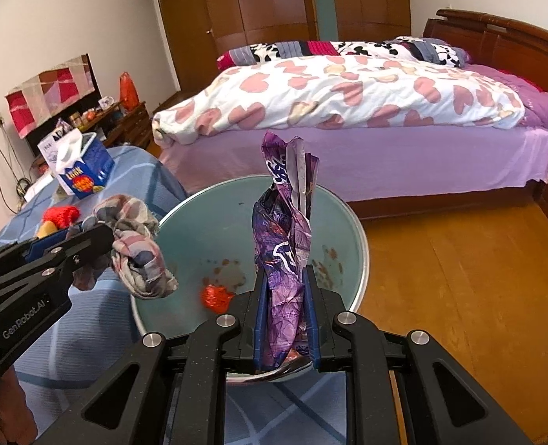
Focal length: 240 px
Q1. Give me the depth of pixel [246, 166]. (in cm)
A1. 77.8 cm

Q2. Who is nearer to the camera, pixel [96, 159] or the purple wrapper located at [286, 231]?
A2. the purple wrapper located at [286, 231]

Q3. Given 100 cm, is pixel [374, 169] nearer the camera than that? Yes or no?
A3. yes

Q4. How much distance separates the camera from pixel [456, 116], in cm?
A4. 58.9 cm

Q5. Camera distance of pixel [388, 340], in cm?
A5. 6.8 cm

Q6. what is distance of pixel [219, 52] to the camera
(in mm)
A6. 2608 mm

